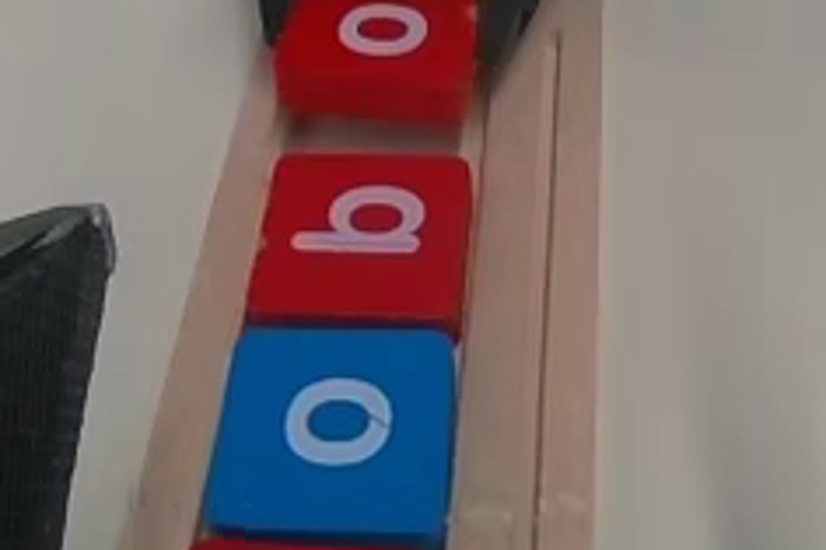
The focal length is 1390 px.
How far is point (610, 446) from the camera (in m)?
0.189
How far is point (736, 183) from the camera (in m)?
0.220
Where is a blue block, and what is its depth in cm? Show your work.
Location: (334, 450)
Edges: (222, 420), (451, 445)
Size in the image = √((451 - 222)² + (445 - 420)²) = 230 px
Actual size ≈ 3.1 cm
Distance = focal length · actual size / size in the image = 1390 · 3.1 / 230 = 18.7 cm
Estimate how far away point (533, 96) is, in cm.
23.0
